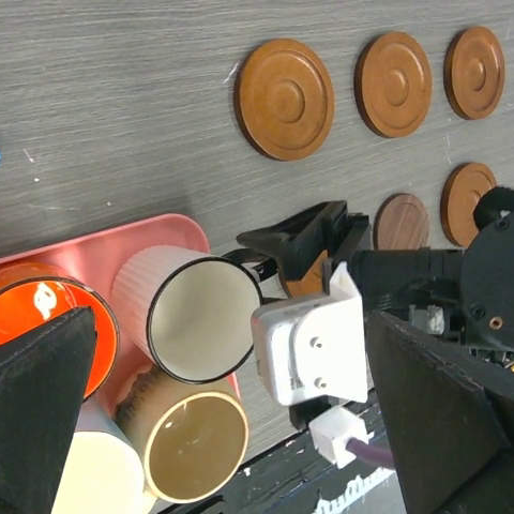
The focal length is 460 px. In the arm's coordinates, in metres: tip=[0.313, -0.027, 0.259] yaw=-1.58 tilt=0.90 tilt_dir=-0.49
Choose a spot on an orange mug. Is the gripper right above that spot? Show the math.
Orange mug: at (30, 291)
Spot straight below the gripper: (73, 255)
Offset right in the image: about -0.041 m
Offset up in the image: about -0.012 m
Image right, in the arm's axes = (cos(yaw), sin(yaw)) = (cos(-1.58), sin(-1.58)) = (-0.009, -1.000)
Image up, in the arm's axes = (-sin(yaw), cos(yaw)) = (1.000, -0.009)
Move = offset right * image right + offset up * image up = -0.041 * (-0.009, -1.000) + (-0.012) * (1.000, -0.009) = (-0.012, 0.041) m
Goal = tip + move = (0.313, -0.027) + (-0.012, 0.041) = (0.301, 0.014) m
Length of the move = sqrt((-0.012)^2 + 0.041^2) = 0.043 m
Lined up (within 0.02 m)? 0.043 >= 0.02, so no
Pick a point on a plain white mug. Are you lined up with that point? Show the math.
Plain white mug: at (184, 293)
Spot straight below the gripper: (73, 255)
Offset right in the image: about 0.063 m
Offset up in the image: about -0.025 m
Image right, in the arm's axes = (cos(yaw), sin(yaw)) = (cos(-1.58), sin(-1.58)) = (-0.009, -1.000)
Image up, in the arm's axes = (-sin(yaw), cos(yaw)) = (1.000, -0.009)
Move = offset right * image right + offset up * image up = 0.063 * (-0.009, -1.000) + (-0.025) * (1.000, -0.009) = (-0.026, -0.063) m
Goal = tip + move = (0.313, -0.027) + (-0.026, -0.063) = (0.287, -0.090) m
Length of the move = sqrt((-0.026)^2 + (-0.063)^2) = 0.068 m
Lined up (within 0.02 m)? 0.068 >= 0.02, so no
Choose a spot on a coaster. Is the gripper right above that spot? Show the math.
Coaster: at (285, 91)
Spot straight below the gripper: (73, 255)
Offset right in the image: about 0.195 m
Offset up in the image: about 0.147 m
Image right, in the arm's axes = (cos(yaw), sin(yaw)) = (cos(-1.58), sin(-1.58)) = (-0.009, -1.000)
Image up, in the arm's axes = (-sin(yaw), cos(yaw)) = (1.000, -0.009)
Move = offset right * image right + offset up * image up = 0.195 * (-0.009, -1.000) + 0.147 * (1.000, -0.009) = (0.145, -0.196) m
Goal = tip + move = (0.313, -0.027) + (0.145, -0.196) = (0.458, -0.223) m
Length of the move = sqrt(0.145^2 + (-0.196)^2) = 0.244 m
Lined up (within 0.02 m)? 0.244 >= 0.02, so no
